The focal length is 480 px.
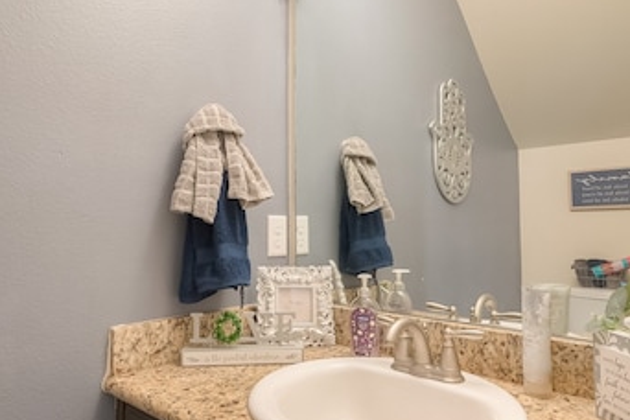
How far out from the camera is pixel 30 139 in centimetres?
93

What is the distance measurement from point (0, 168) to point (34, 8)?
33cm

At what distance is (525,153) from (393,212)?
36cm

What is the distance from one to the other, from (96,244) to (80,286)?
9cm

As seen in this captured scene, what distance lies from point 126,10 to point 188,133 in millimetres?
303

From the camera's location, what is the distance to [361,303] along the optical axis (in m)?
1.26

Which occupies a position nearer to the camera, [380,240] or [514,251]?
[514,251]

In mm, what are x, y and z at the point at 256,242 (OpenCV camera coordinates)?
(-161, 87, 1302)

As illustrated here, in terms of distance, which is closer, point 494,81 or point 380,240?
point 494,81

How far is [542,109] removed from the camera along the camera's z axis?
1015 mm

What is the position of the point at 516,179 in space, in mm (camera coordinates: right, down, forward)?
(422, -64, 1042)

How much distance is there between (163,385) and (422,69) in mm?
938

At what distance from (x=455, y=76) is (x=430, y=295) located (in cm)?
52

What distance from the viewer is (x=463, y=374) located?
3.05ft

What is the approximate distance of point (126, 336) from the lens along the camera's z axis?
1.04m

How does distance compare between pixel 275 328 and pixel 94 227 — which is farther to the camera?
pixel 275 328

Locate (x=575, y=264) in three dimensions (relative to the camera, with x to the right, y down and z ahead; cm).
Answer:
(50, 10, 95)

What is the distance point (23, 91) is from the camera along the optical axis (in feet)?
3.01

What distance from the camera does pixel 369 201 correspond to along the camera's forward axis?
51.2 inches

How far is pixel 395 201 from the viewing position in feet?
4.14

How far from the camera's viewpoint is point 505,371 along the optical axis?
99 cm
